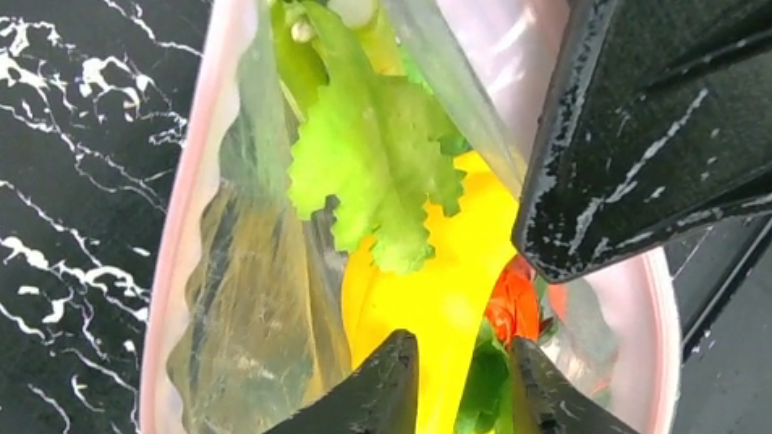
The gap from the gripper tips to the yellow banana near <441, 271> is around 0.032 m.
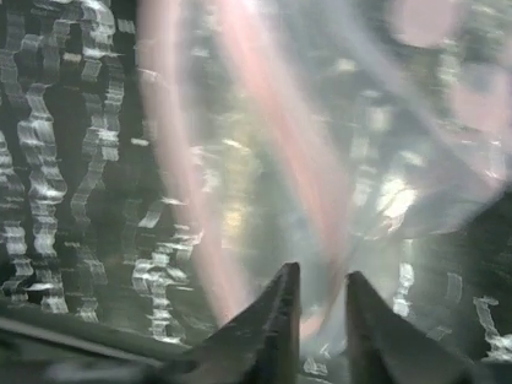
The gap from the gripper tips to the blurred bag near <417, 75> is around 0.260 m.
